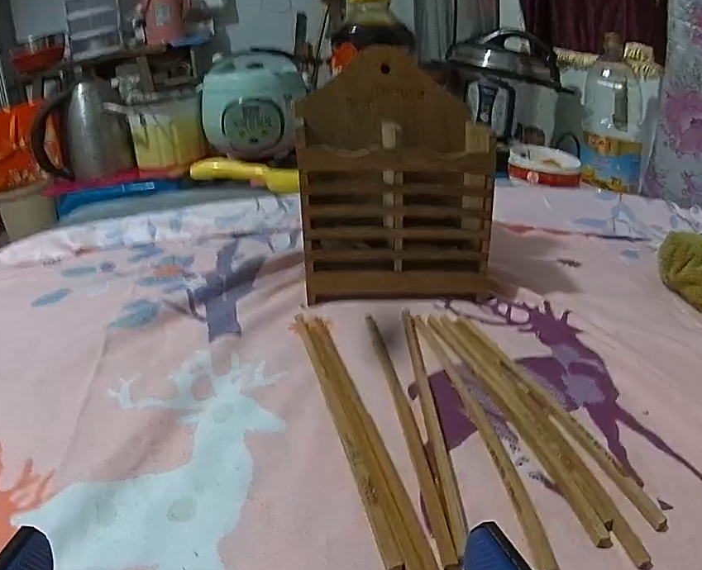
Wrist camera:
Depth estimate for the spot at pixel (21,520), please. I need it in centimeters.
roughly 17.1 centimeters

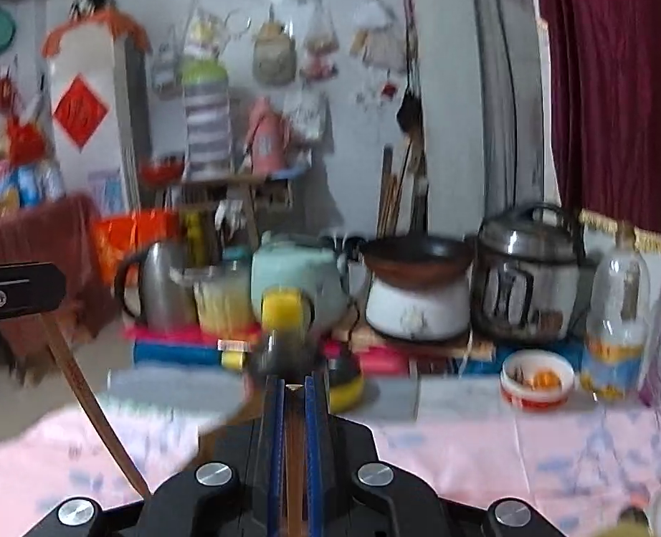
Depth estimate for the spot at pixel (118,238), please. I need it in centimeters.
roughly 195.5 centimeters

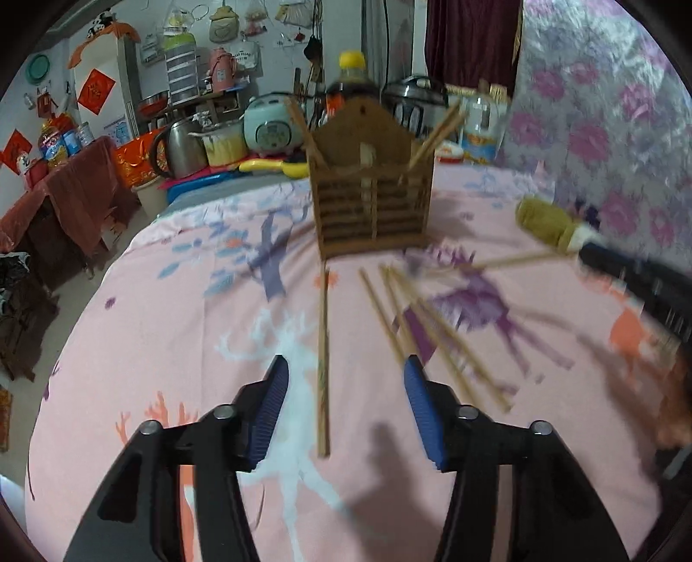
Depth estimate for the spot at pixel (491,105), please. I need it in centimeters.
roughly 55.5 centimeters

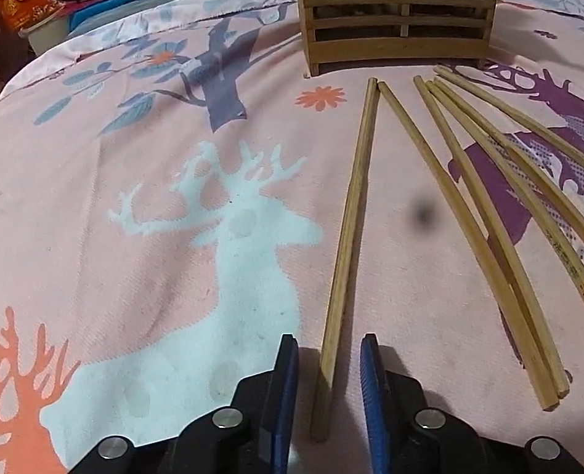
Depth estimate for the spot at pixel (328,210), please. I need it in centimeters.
roughly 16.5 centimeters

